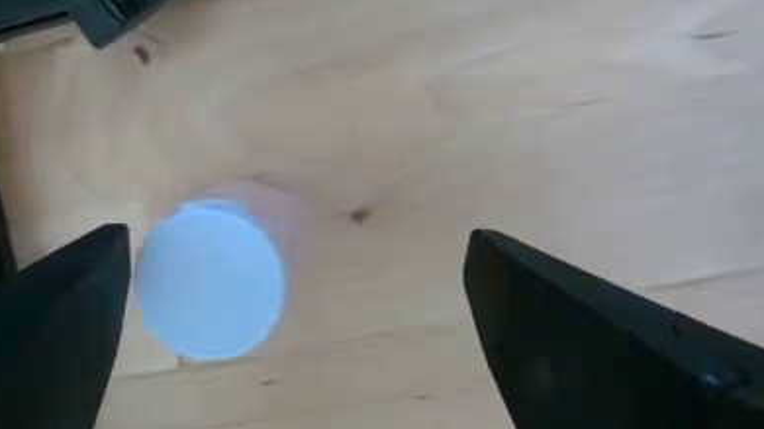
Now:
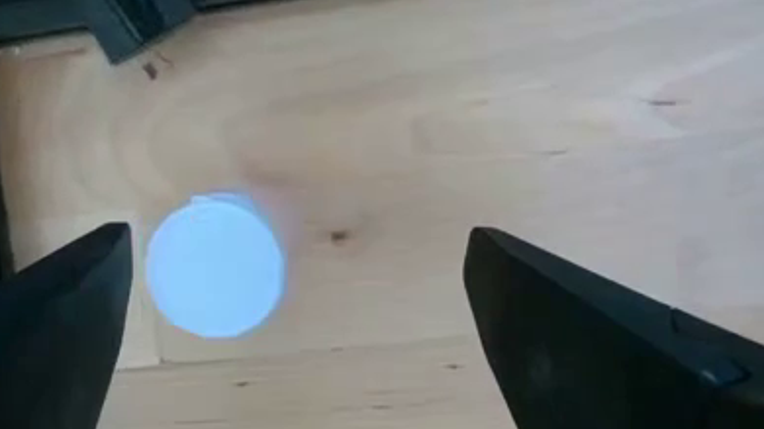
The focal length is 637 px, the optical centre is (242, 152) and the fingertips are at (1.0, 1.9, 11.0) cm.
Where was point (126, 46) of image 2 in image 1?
[109, 28]
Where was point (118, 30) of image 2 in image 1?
[99, 12]
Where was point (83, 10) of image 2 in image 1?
out of view
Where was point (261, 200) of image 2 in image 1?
[270, 185]
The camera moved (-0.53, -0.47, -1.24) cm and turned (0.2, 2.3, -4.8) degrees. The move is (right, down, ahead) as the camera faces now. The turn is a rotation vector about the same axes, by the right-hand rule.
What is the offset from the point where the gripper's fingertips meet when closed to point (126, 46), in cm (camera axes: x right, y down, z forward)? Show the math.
Match in image 1: (109, 28)
Lens distortion: small
With the camera's turn undone = (109, 28) rotated by (-0.2, -2.3, 4.8) degrees = (93, 17)
Parallax in x = 93 - 126 = -33 px
Pixels from centre = 93 - 242 = -149 px
Depth = (focal length * move right - pixels from centre * move ahead) / parallax = (637 * (-0.53) - (-149) * (-1.24)) / (-33) = (-337.61 - 184.76) / (-33) = -522.37 / (-33) = 15.8 cm
Right of the camera = (x - centre x) * depth / focal length = (126 - 242) * 15.8 / 637 = -2.9 cm
Down from the camera = (y - centre y) * depth / focal length = (46 - 152) * 15.8 / 637 = -2.6 cm
From the fingertips = (right, down, depth) - fingertips = (-2.9, -2.6, 15.8) - (1.0, 1.9, 11.0) = (-3.9, -4.5, 4.8) cm
Between the fingers? no
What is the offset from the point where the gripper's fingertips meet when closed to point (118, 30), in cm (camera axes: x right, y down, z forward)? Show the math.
Match in image 1: (99, 12)
Lens distortion: small
With the camera's turn undone = (99, 12) rotated by (-0.2, -2.3, 4.8) degrees = (84, 0)
Parallax in x = 84 - 118 = -34 px
Pixels from centre = 84 - 242 = -158 px
Depth = (focal length * move right - pixels from centre * move ahead) / parallax = (637 * (-0.53) - (-158) * (-1.24)) / (-34) = (-337.61 - 195.92) / (-34) = -533.53 / (-34) = 15.7 cm
Right of the camera = (x - centre x) * depth / focal length = (118 - 242) * 15.7 / 637 = -3.1 cm
Down from the camera = (y - centre y) * depth / focal length = (30 - 152) * 15.7 / 637 = -3.0 cm
From the fingertips = (right, down, depth) - fingertips = (-3.1, -3.0, 15.7) - (1.0, 1.9, 11.0) = (-4.1, -4.9, 4.7) cm
Between the fingers? no
